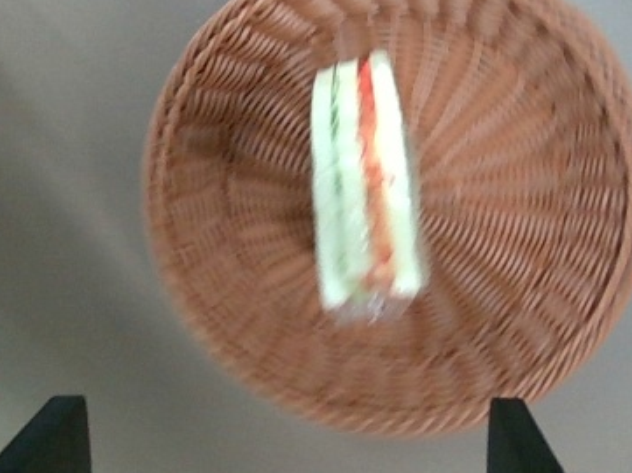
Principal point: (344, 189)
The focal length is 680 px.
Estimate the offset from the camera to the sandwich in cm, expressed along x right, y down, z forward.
(1.0, 0.0, 34.7)
